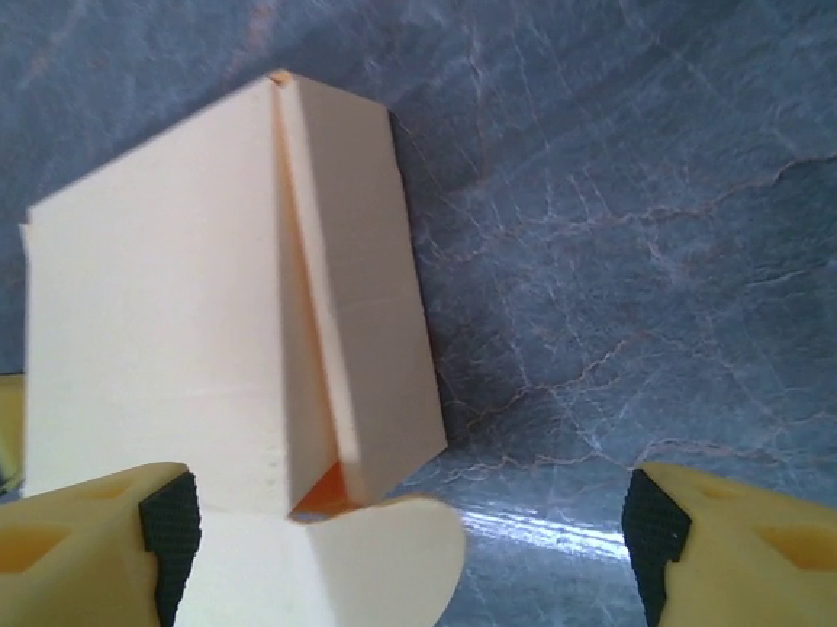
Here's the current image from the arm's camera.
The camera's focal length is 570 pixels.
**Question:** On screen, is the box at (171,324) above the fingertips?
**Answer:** Yes

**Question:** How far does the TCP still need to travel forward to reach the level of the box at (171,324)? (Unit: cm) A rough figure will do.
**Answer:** Approximately 6 cm

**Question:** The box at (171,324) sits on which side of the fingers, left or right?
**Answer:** Left

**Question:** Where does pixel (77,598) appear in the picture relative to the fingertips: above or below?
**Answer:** Below

